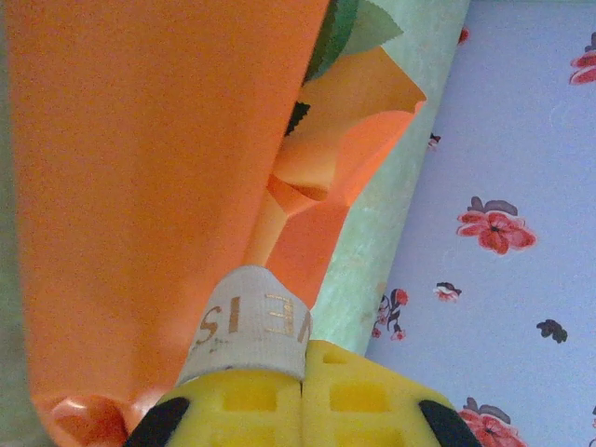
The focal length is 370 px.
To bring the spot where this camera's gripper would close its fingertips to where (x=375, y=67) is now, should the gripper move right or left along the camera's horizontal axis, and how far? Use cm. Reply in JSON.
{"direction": "right", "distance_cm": 3.8}

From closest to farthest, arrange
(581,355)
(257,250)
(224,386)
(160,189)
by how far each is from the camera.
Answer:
(224,386), (160,189), (257,250), (581,355)

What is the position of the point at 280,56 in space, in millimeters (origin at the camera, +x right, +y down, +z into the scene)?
(-4, -41, 89)

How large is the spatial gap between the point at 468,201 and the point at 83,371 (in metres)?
0.63

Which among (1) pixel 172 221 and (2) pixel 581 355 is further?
(2) pixel 581 355

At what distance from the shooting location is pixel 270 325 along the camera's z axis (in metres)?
0.08

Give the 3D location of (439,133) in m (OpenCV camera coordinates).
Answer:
(0.245, -0.156, 0.633)

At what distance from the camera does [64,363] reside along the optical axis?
98 millimetres

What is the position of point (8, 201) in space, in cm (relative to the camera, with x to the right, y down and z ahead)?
(-10.0, -0.7, 12.5)

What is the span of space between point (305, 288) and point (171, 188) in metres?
0.10

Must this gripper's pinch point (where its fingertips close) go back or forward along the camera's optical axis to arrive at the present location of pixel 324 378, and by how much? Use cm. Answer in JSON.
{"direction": "back", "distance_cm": 2.5}

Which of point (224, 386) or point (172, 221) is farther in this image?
point (172, 221)

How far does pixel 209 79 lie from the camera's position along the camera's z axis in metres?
0.09

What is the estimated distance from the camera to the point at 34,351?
96 mm

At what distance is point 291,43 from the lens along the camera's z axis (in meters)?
0.09

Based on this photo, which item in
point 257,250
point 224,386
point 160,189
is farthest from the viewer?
point 257,250

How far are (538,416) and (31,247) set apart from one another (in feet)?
2.48

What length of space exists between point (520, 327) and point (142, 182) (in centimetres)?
67.7

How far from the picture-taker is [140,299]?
0.10 meters

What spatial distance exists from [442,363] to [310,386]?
696 millimetres

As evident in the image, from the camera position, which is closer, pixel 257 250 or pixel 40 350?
pixel 40 350

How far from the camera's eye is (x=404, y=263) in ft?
2.25

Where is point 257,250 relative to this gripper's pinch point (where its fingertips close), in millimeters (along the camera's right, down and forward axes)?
(-15, -20, 30)

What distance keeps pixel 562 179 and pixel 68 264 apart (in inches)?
25.73

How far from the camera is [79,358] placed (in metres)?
0.10

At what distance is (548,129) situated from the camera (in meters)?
0.55

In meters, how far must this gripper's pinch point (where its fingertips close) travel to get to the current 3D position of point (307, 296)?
0.08
